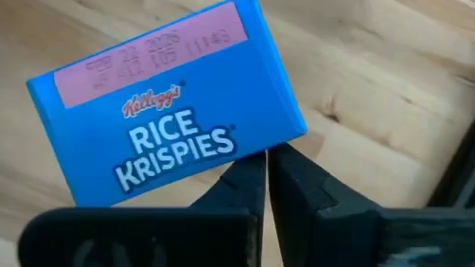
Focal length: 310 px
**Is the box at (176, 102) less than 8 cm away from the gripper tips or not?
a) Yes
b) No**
a

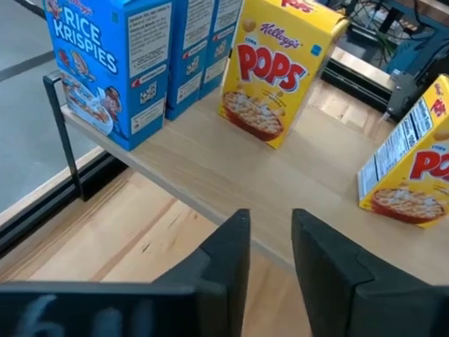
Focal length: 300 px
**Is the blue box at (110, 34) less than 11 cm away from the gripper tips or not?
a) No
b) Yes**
a

